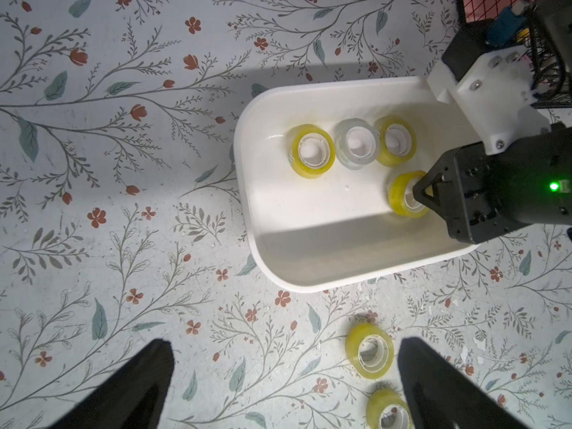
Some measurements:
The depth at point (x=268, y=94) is 202mm.
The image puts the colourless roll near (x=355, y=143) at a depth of 281mm.
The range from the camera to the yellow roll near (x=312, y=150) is 271mm.
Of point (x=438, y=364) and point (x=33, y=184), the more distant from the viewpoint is point (x=33, y=184).
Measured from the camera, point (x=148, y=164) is 241mm away.
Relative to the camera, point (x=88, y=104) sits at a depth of 234mm.
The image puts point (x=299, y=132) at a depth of 255mm.
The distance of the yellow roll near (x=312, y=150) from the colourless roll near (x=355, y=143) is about 53mm.
